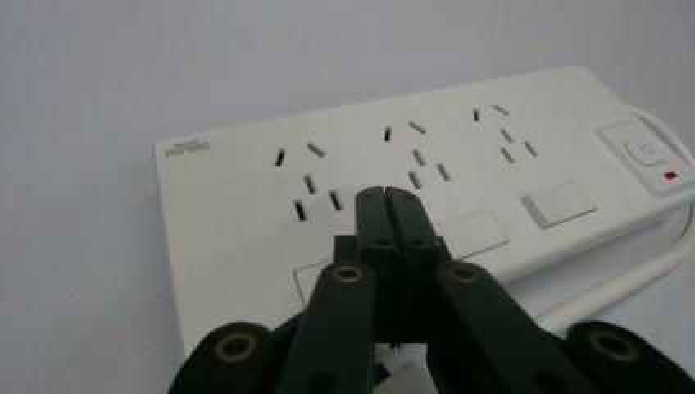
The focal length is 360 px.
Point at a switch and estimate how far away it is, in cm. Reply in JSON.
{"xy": [558, 202], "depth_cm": 13.3}
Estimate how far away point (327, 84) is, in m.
0.191
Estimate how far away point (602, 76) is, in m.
0.228
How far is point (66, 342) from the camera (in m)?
0.112
